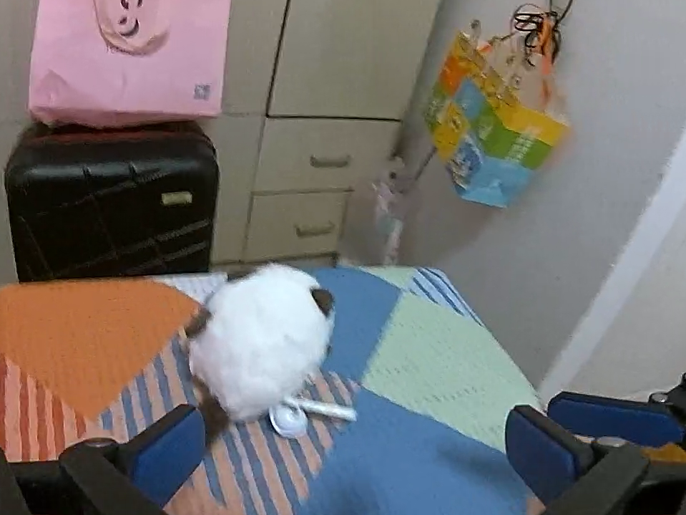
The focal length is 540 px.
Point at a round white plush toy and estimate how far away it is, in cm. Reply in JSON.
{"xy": [262, 334], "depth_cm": 26.6}
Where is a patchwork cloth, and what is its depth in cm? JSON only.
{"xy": [420, 477], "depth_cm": 28.9}
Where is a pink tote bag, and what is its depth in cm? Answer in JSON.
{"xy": [130, 41], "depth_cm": 71.6}
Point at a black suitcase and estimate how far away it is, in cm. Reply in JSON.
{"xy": [99, 202], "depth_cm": 75.3}
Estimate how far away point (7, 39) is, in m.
0.695
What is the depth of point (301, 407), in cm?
28.5
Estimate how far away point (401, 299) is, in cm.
42.1
